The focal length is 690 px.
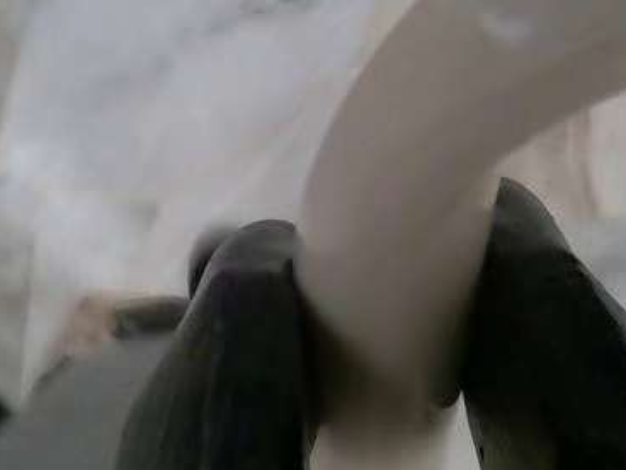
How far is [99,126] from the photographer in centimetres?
62.4

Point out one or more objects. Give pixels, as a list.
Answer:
- curved white handle (516, 68)

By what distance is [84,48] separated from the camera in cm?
61.9

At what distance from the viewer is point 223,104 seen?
0.628m

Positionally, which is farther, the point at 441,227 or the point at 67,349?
the point at 67,349

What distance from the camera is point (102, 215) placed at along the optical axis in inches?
24.79

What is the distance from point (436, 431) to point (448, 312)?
24 millimetres

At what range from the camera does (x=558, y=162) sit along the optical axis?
64.2cm

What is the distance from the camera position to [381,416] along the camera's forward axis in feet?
0.277

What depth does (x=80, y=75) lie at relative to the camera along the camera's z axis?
62.0 centimetres

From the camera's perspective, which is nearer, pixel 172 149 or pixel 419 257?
pixel 419 257

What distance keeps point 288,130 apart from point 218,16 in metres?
0.123

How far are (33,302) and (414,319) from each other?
0.623m

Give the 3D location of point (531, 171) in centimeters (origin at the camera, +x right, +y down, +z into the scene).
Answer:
(20.3, -6.0, 64.1)

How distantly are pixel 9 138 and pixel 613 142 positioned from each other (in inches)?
22.08

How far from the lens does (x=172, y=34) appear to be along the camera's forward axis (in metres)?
0.621

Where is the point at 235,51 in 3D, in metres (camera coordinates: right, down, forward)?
(-0.072, -0.169, 0.624)
